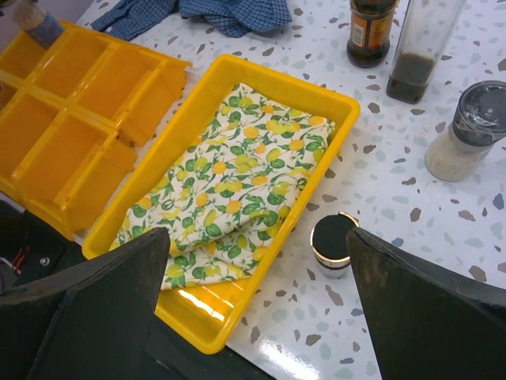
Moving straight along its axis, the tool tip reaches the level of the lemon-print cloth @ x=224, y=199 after eighteen centimetres.
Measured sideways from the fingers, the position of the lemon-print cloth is five centimetres to the left.
